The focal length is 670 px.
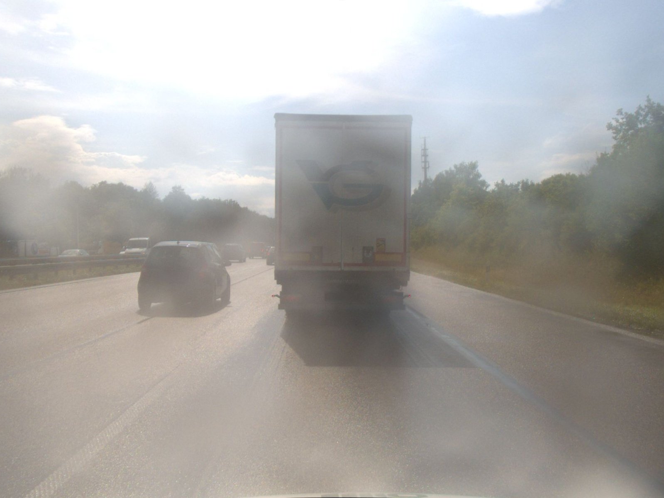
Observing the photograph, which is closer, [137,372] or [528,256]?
[137,372]

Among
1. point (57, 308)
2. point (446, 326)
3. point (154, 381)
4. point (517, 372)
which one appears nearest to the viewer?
point (154, 381)

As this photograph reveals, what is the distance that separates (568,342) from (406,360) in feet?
10.8

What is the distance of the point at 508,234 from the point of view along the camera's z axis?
50336 millimetres

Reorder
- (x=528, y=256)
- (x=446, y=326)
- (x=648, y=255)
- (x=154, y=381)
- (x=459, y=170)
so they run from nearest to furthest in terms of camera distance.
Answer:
(x=154, y=381), (x=459, y=170), (x=446, y=326), (x=648, y=255), (x=528, y=256)

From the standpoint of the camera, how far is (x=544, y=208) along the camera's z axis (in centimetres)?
4539

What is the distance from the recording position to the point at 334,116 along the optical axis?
12.6 m

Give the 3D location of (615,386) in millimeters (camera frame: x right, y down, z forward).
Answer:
(3181, 1465, 7493)

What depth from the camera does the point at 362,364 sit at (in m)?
8.59

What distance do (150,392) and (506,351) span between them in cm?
528

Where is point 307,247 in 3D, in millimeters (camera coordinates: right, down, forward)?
(-460, -37, 12469)

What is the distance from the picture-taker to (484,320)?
46.5 ft

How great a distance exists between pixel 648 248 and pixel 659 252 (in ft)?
3.48

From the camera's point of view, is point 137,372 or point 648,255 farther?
point 648,255

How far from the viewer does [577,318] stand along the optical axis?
581 inches

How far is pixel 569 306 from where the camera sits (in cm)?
1745

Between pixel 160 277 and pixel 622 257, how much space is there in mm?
20485

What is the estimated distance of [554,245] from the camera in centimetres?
3992

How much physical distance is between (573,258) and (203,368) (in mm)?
30877

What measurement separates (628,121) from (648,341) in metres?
24.8

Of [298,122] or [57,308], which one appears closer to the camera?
[298,122]

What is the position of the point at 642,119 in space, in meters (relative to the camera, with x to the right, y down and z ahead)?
(15.78, -6.29, 33.89)

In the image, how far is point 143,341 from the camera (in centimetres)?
1056
